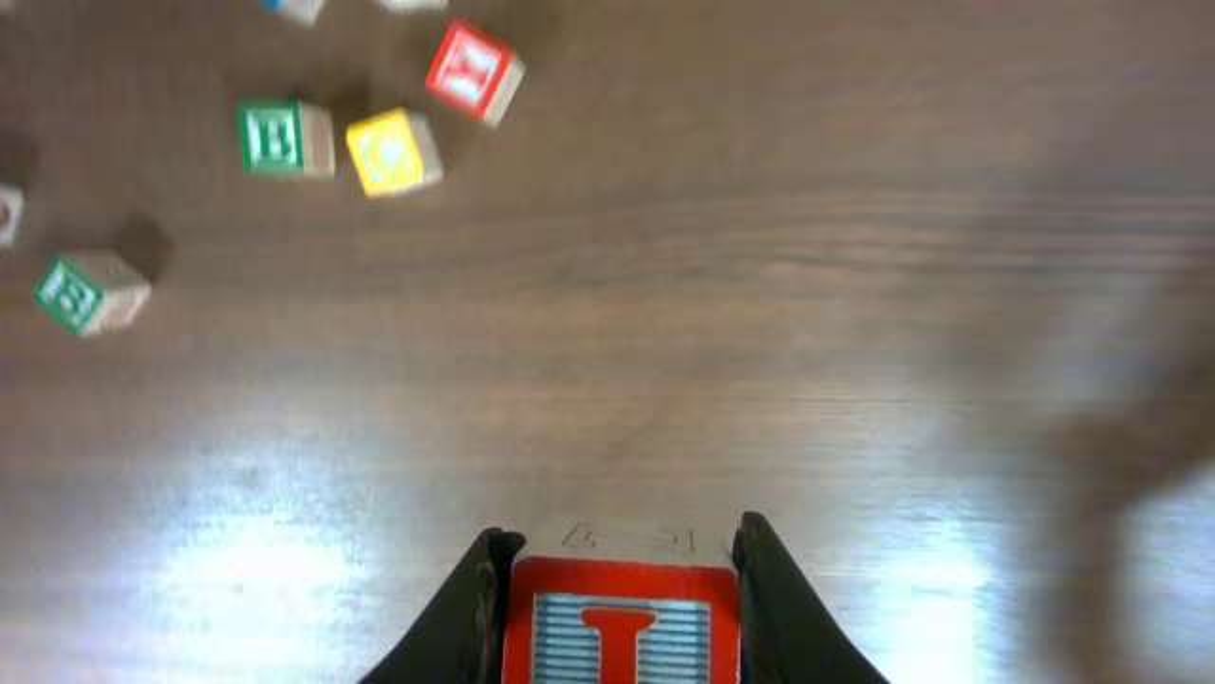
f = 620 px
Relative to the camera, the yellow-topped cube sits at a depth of 28.2 centimeters.
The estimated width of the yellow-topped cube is 3.7 centimeters.
